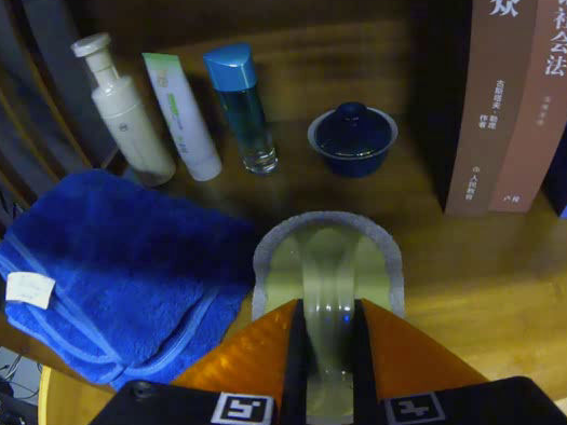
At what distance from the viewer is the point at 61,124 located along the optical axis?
31.7 cm

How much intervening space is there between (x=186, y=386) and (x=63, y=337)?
0.173 meters

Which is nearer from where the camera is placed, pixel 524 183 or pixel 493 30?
pixel 493 30

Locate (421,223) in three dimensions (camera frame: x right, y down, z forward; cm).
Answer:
(10.7, 1.2, 26.3)

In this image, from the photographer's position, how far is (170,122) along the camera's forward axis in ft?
1.037

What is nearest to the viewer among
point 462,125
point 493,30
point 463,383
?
point 463,383

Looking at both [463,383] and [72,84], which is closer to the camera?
[463,383]

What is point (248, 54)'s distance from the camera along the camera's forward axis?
26.0 cm

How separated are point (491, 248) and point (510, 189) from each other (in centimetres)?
5.3

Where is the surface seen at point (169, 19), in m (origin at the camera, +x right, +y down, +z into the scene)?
(-0.133, -0.230, 0.314)

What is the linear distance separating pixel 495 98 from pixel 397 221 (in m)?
0.137

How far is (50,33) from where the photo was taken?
0.892 feet

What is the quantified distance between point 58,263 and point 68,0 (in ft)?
1.066

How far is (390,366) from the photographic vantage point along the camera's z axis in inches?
3.62

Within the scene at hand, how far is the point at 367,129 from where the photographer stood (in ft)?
0.902

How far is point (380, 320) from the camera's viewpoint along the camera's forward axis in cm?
12.3

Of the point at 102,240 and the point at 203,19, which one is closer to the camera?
the point at 102,240

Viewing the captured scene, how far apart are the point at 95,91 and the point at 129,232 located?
0.168 m

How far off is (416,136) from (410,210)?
0.110 metres

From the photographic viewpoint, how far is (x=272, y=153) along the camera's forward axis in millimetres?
340

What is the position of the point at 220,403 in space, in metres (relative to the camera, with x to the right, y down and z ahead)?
(-0.016, 0.052, 0.071)

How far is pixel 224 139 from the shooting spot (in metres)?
0.400

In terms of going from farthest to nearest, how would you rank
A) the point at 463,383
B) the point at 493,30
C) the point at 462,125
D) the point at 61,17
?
1. the point at 61,17
2. the point at 462,125
3. the point at 493,30
4. the point at 463,383
